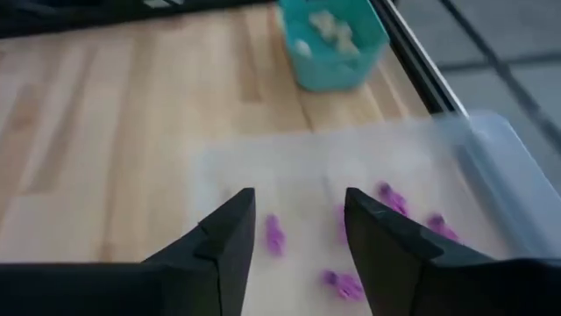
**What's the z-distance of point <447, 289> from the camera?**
54 millimetres

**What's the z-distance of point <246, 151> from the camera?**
301 millimetres

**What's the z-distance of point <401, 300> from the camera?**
69 millimetres

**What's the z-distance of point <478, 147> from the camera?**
253 millimetres

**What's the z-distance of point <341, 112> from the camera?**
324 millimetres

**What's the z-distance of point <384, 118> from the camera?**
318 millimetres

